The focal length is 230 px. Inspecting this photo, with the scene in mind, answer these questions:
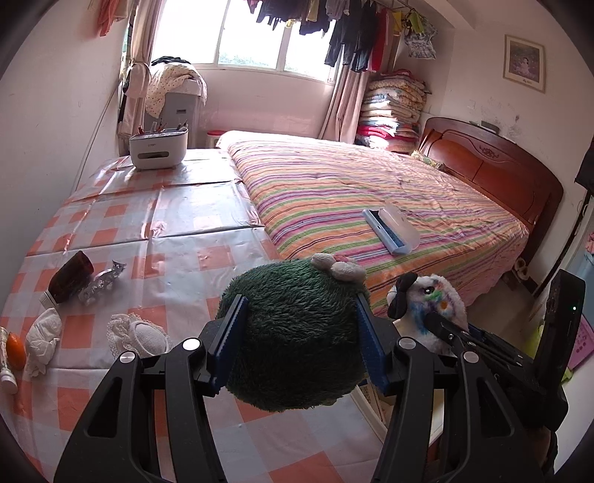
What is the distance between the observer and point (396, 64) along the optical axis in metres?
2.283

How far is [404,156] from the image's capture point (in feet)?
6.091

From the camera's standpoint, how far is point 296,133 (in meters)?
2.683

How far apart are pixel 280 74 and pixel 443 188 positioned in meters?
2.215

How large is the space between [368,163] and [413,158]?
117.9 cm

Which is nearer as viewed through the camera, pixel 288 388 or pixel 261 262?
pixel 288 388

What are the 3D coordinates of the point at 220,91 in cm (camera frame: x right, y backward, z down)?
(-86.1, -201.3, -169.6)

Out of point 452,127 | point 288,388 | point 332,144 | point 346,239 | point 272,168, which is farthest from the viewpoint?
point 452,127

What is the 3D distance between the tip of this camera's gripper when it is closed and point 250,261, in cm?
23.9

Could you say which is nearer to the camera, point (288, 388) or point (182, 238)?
point (288, 388)

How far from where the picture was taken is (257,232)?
16.88 inches

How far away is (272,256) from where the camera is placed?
37.8cm

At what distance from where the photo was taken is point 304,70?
2234mm

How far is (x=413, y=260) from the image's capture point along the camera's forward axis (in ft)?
1.426

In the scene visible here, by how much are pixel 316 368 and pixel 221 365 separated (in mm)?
49

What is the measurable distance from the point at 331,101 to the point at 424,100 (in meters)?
1.193

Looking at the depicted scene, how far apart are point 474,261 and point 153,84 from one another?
229.4 cm

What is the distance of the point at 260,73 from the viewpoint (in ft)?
6.742

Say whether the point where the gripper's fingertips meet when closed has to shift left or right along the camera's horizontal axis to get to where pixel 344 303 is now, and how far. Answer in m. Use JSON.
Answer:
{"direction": "right", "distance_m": 0.022}

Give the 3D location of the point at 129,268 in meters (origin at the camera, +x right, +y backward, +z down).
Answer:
(-0.264, -0.287, 0.038)

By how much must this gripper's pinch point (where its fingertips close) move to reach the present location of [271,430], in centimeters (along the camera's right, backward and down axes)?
(-2.4, -3.0, 14.0)

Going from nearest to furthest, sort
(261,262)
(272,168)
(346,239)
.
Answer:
(261,262) → (346,239) → (272,168)

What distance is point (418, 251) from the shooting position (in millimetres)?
462

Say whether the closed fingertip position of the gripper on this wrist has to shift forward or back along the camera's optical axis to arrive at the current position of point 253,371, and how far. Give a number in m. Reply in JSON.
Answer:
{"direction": "back", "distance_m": 0.026}

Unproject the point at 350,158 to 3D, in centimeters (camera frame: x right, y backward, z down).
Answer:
(27.5, -112.9, -45.2)

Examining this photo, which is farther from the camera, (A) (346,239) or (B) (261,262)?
(A) (346,239)

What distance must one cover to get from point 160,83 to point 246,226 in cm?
183.7
